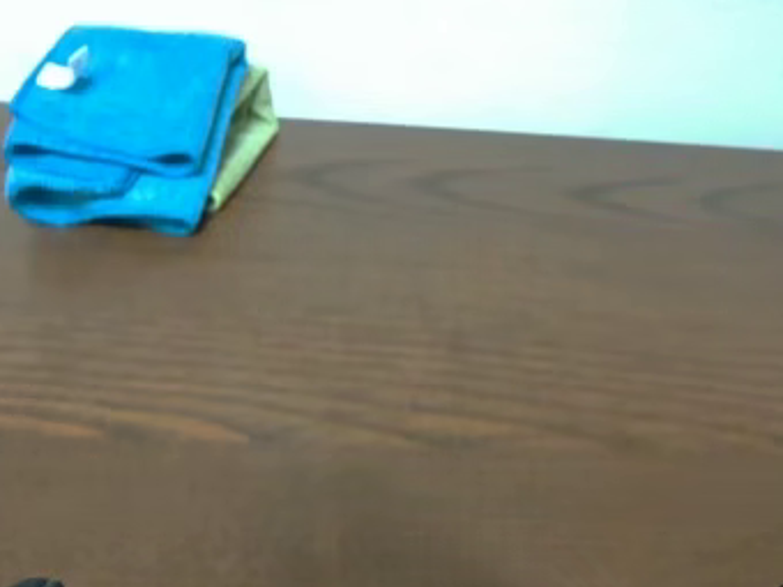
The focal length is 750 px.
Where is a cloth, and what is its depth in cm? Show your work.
Location: (116, 139)
Edge pixels: (14, 121), (227, 137)
Size in the image = √((227 − 14)² + (137 − 121)²) = 214 px
Real size ≈ 12.0 cm
Distance = focal length × real size ÷ size in the image = 750 × 12.0 ÷ 214 = 42.1 cm
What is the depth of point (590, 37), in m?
0.584
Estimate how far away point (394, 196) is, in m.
0.512
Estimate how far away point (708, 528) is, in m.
0.308
